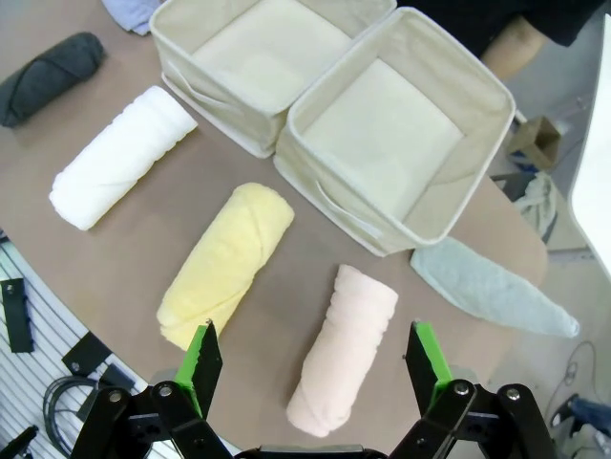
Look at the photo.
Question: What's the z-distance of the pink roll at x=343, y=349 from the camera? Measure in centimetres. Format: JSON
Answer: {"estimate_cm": 41.1}

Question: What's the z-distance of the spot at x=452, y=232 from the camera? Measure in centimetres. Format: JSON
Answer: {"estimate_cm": 52.9}

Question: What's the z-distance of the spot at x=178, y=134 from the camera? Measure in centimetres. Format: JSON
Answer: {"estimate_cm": 41.9}

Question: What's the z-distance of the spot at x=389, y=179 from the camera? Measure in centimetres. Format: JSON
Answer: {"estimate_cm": 51.2}

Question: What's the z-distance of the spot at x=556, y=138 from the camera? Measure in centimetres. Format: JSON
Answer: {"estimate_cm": 146.7}

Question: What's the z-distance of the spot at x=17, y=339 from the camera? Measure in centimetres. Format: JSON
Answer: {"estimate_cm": 49.5}

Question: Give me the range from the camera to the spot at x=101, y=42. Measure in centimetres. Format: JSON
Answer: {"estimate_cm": 44.9}

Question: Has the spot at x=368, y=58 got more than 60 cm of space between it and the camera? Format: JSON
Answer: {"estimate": false}

